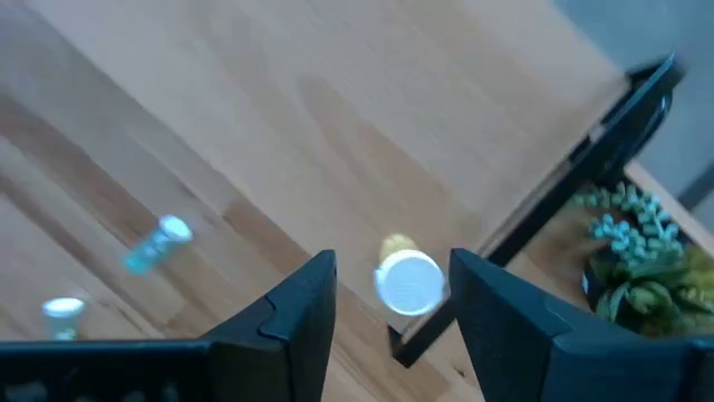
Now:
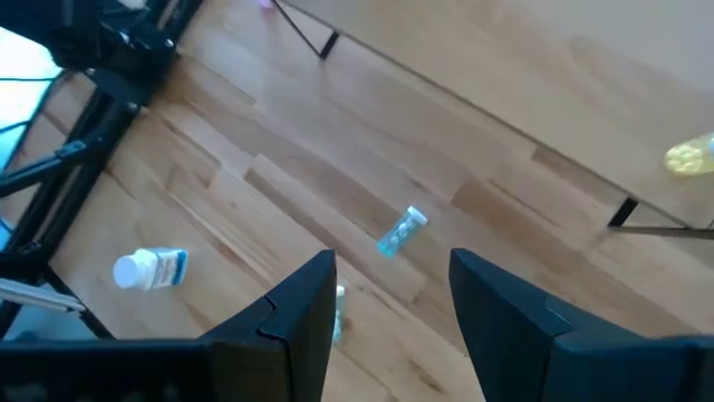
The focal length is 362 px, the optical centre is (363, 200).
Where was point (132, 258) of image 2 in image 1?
out of view
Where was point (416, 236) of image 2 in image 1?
[178, 252]
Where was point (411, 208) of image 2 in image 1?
[173, 218]
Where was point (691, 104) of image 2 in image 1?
[417, 192]
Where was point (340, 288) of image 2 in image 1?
[78, 303]
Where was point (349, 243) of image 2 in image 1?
[94, 249]
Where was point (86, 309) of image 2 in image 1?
out of view
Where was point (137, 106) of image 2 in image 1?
out of view
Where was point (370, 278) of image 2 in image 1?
[118, 294]
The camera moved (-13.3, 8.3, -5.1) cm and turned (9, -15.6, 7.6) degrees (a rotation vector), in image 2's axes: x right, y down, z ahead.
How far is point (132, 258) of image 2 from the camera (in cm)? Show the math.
Same point in image 1: out of view, so can't triangulate
Depth by eye ≈ 43.4 cm
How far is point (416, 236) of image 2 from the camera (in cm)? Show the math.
Same point in image 1: (178, 252)
Lens distortion: small
With the camera's turn undone = (178, 252) rotated by (-9, 15.6, -7.6) degrees = (296, 321)
Parallax in x = 296 - 416 = -120 px
Pixels from centre = 296 - 363 = -67 px
Depth = (focal length * move right - pixels from centre * move ahead) / parallax = (362 * (-13.3) - (-67) * (-5.1)) / (-120) = (-4814.6 - 341.7) / (-120) = -5156.3 / (-120) = 43.0 cm
